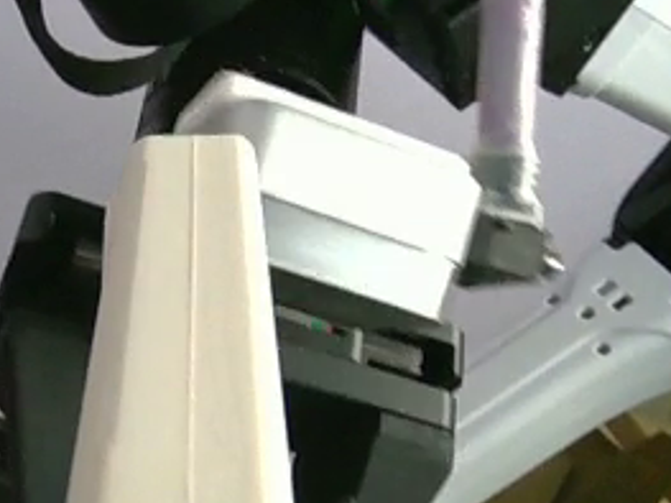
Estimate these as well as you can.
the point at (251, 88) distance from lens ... 0.162m.
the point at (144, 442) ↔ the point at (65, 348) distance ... 0.132m.
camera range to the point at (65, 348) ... 0.187m.
